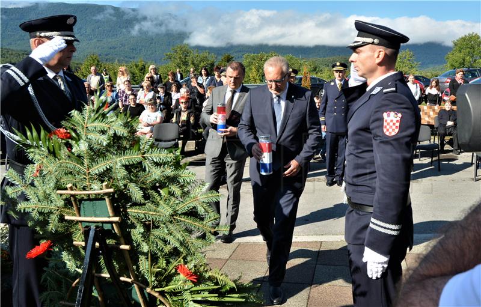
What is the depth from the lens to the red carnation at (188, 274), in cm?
286.9
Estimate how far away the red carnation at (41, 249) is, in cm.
279.7
